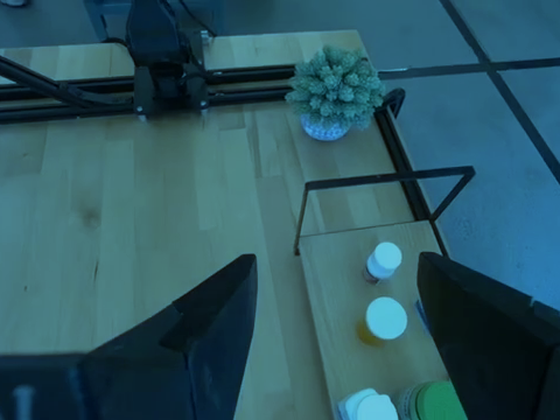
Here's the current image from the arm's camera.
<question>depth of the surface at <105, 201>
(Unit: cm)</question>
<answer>59.0</answer>
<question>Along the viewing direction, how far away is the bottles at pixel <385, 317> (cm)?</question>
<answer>41.2</answer>
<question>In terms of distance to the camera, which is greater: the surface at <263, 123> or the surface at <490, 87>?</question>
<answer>surface at <490, 87></answer>
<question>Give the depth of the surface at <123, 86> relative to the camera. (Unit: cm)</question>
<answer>69.2</answer>
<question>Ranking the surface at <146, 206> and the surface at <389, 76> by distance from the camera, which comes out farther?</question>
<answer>surface at <389, 76></answer>
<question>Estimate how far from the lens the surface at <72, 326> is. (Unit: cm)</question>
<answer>49.8</answer>
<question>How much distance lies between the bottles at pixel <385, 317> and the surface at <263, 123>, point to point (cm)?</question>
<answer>41.3</answer>
